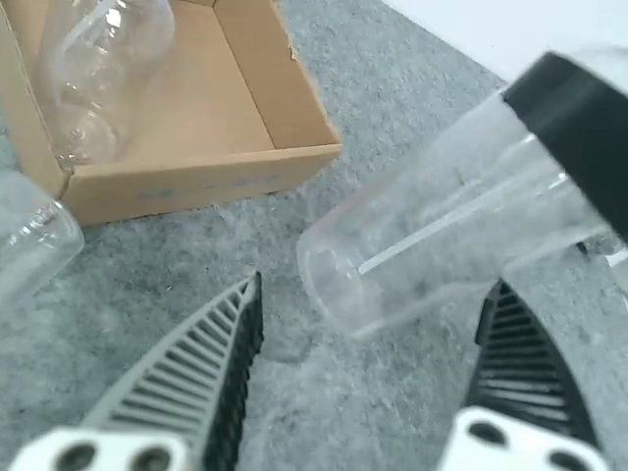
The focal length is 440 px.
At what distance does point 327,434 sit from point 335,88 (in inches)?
9.55

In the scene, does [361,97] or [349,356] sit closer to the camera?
[349,356]

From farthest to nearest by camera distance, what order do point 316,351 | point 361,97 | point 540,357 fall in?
point 361,97 → point 316,351 → point 540,357

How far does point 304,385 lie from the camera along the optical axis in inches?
9.12

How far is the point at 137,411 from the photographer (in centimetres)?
8.2

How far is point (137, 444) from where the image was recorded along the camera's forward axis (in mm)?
72

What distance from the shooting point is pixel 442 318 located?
310 mm

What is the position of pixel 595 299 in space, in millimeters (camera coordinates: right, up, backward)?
(277, -60, -436)

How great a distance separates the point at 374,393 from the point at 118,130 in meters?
0.197

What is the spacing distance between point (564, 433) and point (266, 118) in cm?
24.3

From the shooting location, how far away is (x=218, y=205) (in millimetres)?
242

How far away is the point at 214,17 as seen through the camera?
291 millimetres

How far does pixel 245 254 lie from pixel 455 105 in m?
0.296

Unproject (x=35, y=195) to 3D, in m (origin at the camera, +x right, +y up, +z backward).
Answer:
(-0.119, 0.019, -0.191)

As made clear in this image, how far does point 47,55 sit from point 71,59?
1.2cm

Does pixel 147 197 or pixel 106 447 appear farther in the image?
pixel 147 197

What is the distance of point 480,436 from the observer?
3.02 inches

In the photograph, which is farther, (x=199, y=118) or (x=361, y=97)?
(x=361, y=97)

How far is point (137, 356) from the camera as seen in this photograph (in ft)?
0.631

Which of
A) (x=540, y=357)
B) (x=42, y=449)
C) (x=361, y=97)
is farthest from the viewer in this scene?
(x=361, y=97)

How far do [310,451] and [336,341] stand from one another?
0.059 metres

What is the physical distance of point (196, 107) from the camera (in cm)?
25.6

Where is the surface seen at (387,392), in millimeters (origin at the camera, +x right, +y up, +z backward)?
(43, -90, -259)
